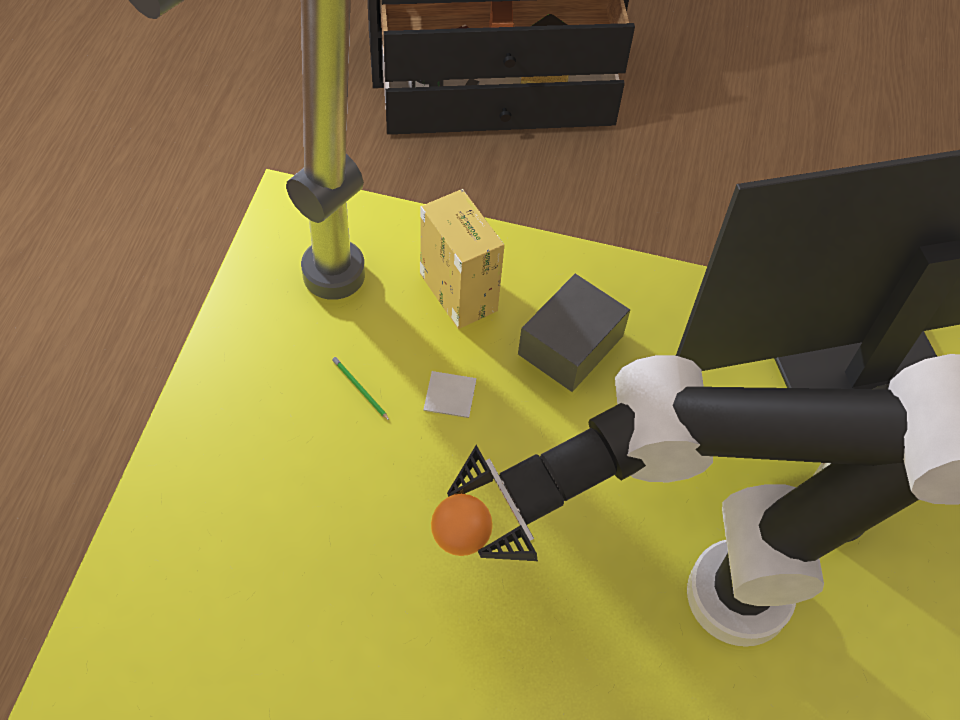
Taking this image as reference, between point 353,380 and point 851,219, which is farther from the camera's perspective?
point 353,380

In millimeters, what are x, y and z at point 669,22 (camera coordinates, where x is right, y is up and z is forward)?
(485, 864, 2907)

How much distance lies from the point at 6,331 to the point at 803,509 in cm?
175.6

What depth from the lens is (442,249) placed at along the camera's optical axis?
1463 mm

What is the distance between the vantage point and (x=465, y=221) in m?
1.46

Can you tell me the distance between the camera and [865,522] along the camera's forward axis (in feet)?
3.59

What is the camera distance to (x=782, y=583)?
118.3 cm

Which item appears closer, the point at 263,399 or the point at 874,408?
the point at 874,408

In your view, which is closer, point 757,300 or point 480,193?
point 757,300

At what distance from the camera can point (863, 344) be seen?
1.46 metres

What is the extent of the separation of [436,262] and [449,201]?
85 mm

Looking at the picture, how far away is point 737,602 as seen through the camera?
128.7 cm

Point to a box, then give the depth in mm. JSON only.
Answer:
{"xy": [573, 332], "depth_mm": 1473}

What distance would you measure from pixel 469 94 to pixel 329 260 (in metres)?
1.15

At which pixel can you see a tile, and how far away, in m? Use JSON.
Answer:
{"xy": [450, 394], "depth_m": 1.485}

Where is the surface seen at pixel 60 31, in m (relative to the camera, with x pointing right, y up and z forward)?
(-1.029, 0.806, 2.785)

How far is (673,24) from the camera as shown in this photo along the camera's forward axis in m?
2.90

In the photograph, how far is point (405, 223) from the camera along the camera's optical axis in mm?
1640

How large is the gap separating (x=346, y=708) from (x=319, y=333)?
0.51 meters
